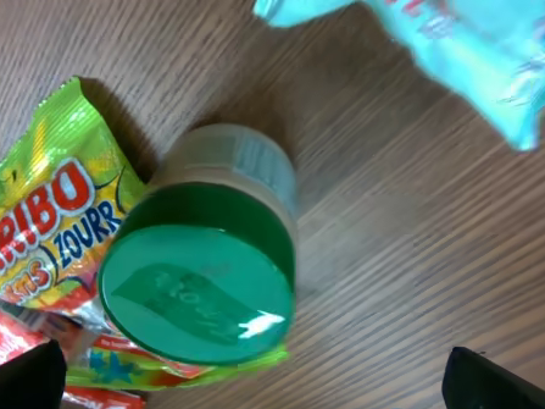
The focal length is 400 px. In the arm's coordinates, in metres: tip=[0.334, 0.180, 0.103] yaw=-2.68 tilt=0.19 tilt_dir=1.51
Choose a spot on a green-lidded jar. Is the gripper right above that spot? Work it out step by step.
Green-lidded jar: at (199, 293)
Going straight down, the gripper lands at: (263, 275)
Offset right in the picture ≈ -0.020 m
Offset up in the picture ≈ -0.009 m
Picture right, in the arm's axes = (cos(yaw), sin(yaw)) = (cos(-2.68), sin(-2.68)) = (-0.895, -0.445)
Picture up, in the arm's axes = (-sin(yaw), cos(yaw)) = (0.445, -0.895)
Move = offset right × picture right + offset up × picture up = -0.020 × (-0.895, -0.445) + (-0.009) × (0.445, -0.895) = (0.014, 0.017) m
Goal = tip + move = (0.334, 0.180) + (0.014, 0.017) = (0.348, 0.197) m
Distance to move = √(0.014² + 0.017²) = 0.022 m
Lined up (within 0.02 m)? 0.022 ≥ 0.02, so no
